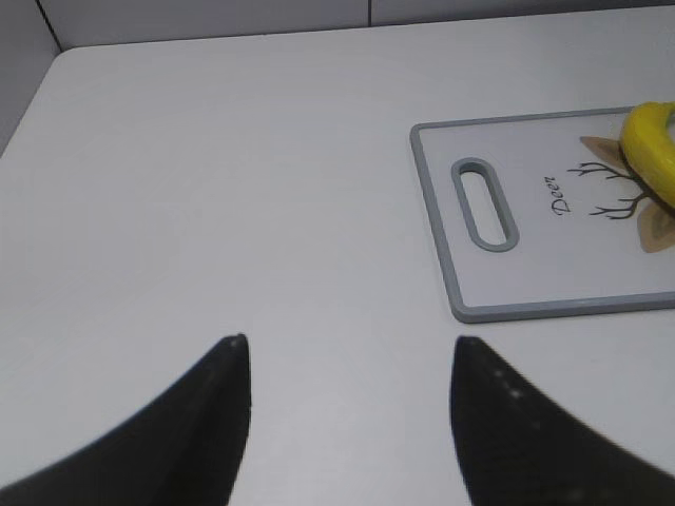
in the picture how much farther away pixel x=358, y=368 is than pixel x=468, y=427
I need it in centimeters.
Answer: about 25.9 cm
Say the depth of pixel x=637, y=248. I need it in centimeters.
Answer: about 41.4 cm
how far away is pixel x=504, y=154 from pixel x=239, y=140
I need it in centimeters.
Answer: about 26.2 cm
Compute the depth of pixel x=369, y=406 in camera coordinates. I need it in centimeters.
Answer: about 34.6 cm
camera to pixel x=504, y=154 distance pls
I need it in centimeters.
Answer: about 49.2 cm
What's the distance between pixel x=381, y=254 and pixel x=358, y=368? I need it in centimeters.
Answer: about 10.3 cm
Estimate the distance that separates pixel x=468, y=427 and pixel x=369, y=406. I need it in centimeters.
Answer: about 25.2 cm
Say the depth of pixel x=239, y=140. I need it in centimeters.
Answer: about 53.0 cm
